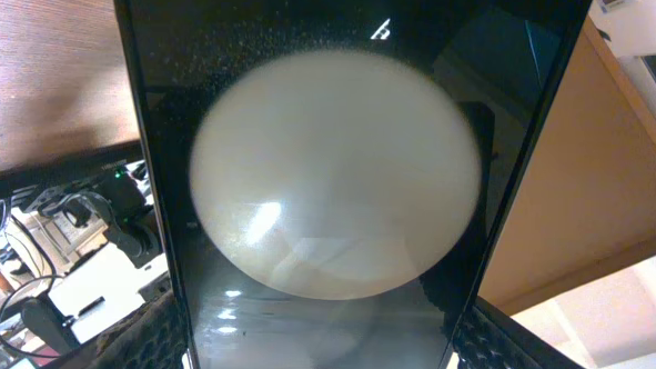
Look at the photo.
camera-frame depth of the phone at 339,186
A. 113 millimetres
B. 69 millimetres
B. 69 millimetres

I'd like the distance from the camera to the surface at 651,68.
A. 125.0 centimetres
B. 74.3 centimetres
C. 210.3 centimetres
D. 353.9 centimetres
B. 74.3 centimetres

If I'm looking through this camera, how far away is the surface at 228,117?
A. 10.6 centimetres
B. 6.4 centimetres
B. 6.4 centimetres

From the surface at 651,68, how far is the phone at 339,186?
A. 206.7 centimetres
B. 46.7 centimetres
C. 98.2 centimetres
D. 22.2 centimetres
C. 98.2 centimetres

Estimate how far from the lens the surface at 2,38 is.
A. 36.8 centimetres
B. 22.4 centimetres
B. 22.4 centimetres

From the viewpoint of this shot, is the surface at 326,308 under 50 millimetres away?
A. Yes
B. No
B. No

